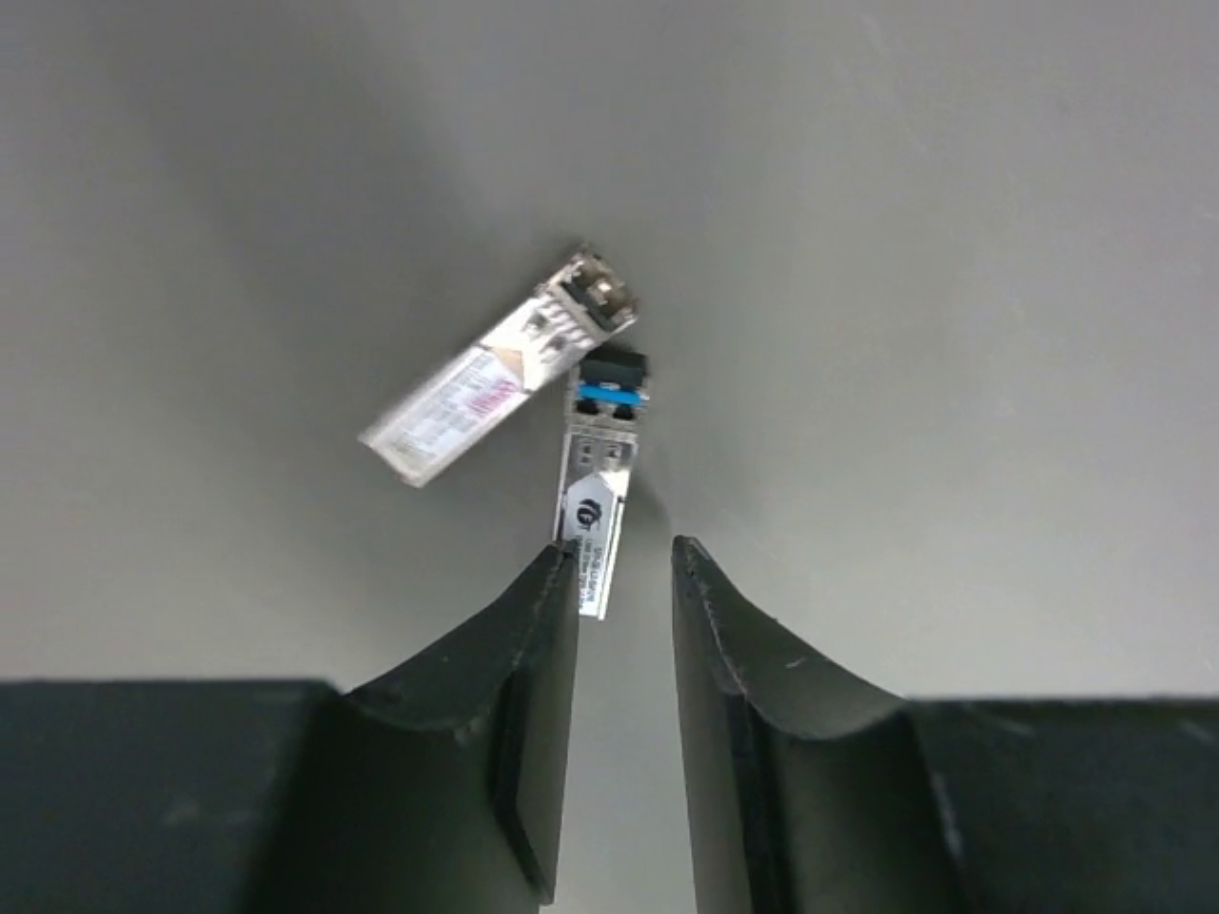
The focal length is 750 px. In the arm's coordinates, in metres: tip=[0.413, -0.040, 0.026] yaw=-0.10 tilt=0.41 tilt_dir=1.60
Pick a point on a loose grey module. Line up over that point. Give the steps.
Loose grey module: at (597, 499)
Spot straight below the gripper: (626, 531)
Gap right in the image ≈ -0.005 m
Gap up in the image ≈ 0.012 m
Image right, in the arm's axes = (cos(yaw), sin(yaw)) = (cos(-0.10), sin(-0.10)) = (0.995, -0.100)
Image up, in the arm's axes = (-sin(yaw), cos(yaw)) = (0.100, 0.995)
Move = gap right × image right + gap up × image up = -0.005 × (0.995, -0.100) + 0.012 × (0.100, 0.995) = (-0.004, 0.012) m
Goal = tip + move = (0.413, -0.040) + (-0.004, 0.012) = (0.409, -0.028) m
Length of the move = √((-0.004)² + 0.012²) = 0.013 m
Lined up before the move (within 0.02 m)? 0.013 < 0.02, so yes
